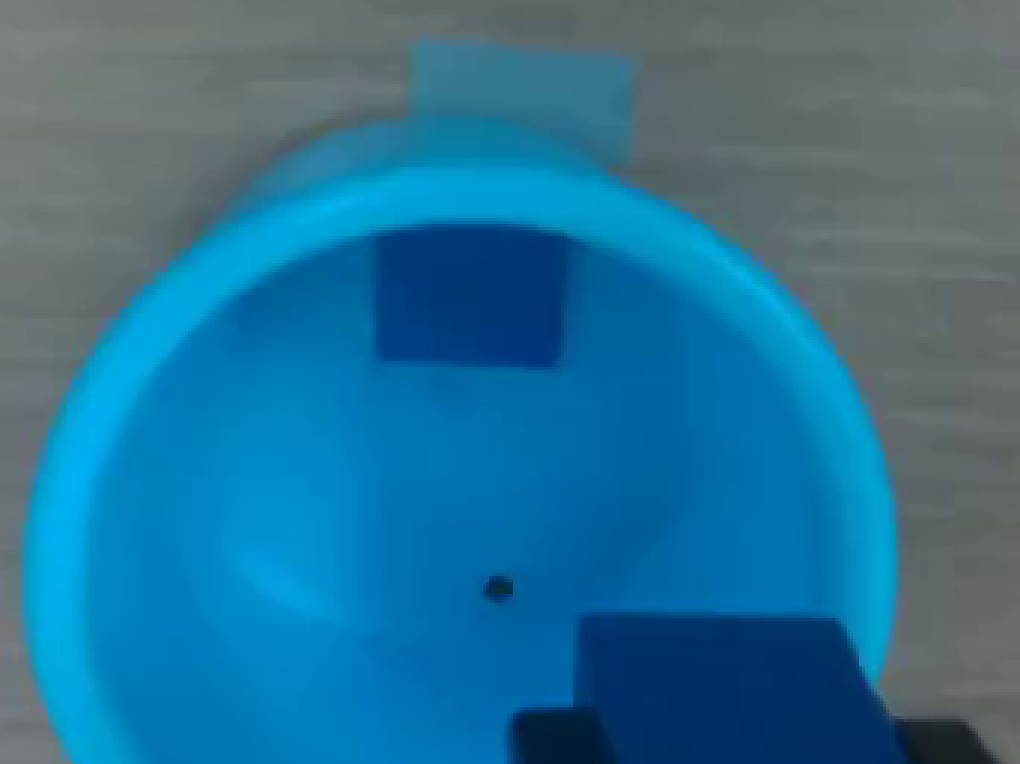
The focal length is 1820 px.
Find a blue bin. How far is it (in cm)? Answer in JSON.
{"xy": [344, 478], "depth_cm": 28.1}
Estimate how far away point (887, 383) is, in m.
0.282
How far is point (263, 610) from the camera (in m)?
0.276
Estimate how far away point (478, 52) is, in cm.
26.8
